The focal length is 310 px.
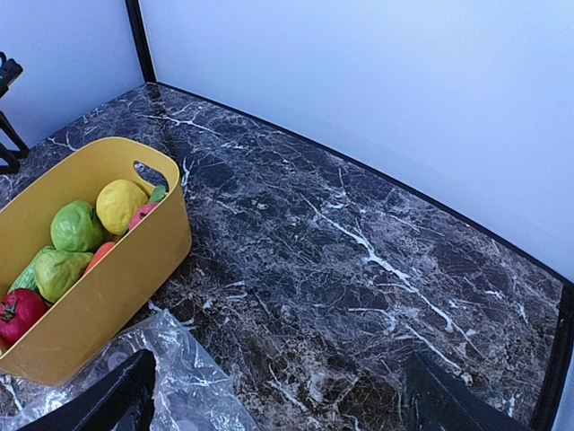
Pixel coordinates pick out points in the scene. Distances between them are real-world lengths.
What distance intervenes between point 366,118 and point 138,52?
2.454 feet

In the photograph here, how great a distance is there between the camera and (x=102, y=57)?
717 mm

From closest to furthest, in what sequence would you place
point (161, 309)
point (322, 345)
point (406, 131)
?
point (322, 345), point (161, 309), point (406, 131)

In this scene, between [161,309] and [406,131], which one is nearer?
[161,309]

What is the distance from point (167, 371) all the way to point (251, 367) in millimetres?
89

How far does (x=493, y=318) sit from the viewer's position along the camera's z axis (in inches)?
11.70

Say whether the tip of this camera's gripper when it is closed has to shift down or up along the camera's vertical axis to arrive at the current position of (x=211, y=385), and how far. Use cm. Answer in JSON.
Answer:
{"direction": "down", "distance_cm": 11.7}

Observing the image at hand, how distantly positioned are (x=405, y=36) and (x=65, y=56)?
0.832 meters

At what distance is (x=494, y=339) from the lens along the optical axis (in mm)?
278

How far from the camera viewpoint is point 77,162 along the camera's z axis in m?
0.378

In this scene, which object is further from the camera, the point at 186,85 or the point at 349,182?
the point at 186,85

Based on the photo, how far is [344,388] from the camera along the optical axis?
0.871 feet

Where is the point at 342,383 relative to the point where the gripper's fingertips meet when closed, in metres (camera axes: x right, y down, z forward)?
(0.062, 0.114, 0.175)

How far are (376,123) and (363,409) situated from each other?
0.401 metres

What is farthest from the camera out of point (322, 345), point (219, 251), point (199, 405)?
point (219, 251)

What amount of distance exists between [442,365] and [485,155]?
281 millimetres

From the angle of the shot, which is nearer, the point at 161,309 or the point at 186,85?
the point at 161,309

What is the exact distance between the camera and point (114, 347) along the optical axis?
29.2 centimetres

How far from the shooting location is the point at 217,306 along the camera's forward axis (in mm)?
333

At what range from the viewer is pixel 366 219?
415 millimetres

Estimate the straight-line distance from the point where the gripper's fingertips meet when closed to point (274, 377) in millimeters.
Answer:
213

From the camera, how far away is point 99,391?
6.3 cm

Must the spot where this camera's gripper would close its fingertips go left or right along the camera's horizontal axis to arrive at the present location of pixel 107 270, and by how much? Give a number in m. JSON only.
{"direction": "left", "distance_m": 0.156}

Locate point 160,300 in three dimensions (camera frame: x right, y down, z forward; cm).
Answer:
(-14.0, 10.0, 33.9)

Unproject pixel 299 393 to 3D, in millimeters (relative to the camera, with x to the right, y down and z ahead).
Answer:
(20, 172, 265)

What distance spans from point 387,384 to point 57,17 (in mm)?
1025

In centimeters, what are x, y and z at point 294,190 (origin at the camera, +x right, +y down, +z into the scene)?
(2.4, -3.8, 45.9)
